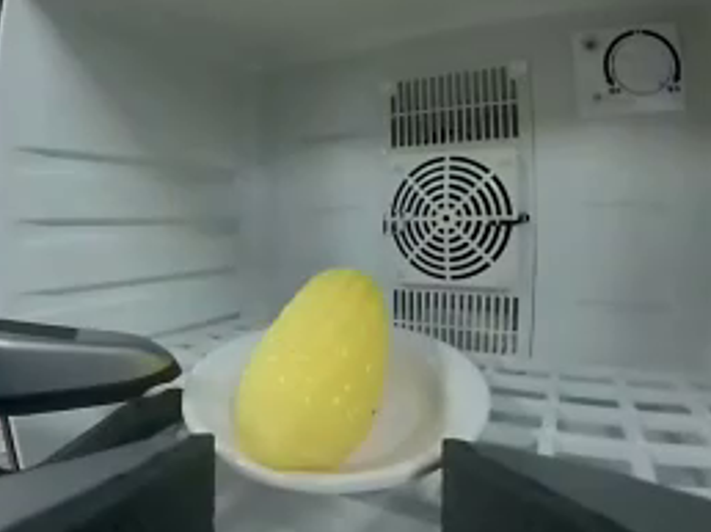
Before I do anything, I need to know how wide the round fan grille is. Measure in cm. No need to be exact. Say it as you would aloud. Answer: eight centimetres
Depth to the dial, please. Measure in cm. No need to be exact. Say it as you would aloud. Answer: twenty centimetres
